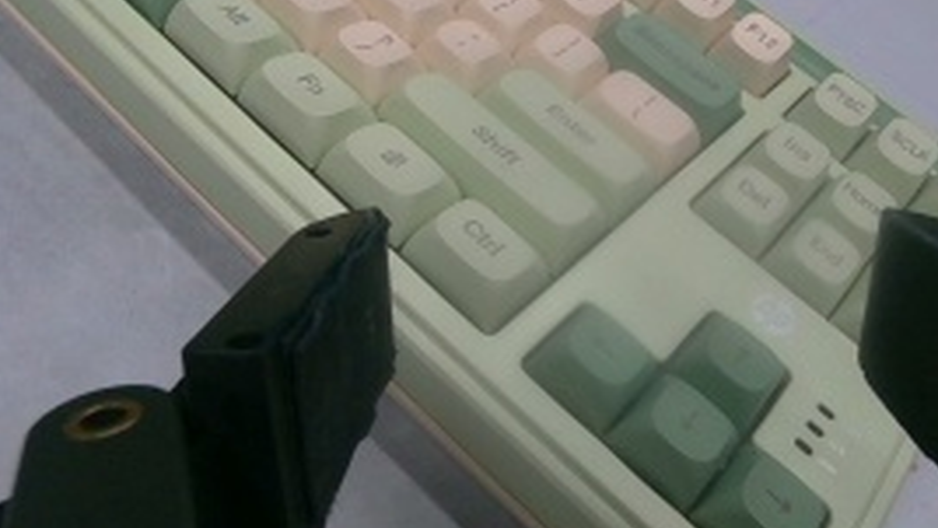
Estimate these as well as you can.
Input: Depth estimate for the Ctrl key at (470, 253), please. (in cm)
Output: 13.6 cm
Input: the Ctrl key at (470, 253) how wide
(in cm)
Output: 2.2 cm
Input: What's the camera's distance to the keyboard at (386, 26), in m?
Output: 0.170 m
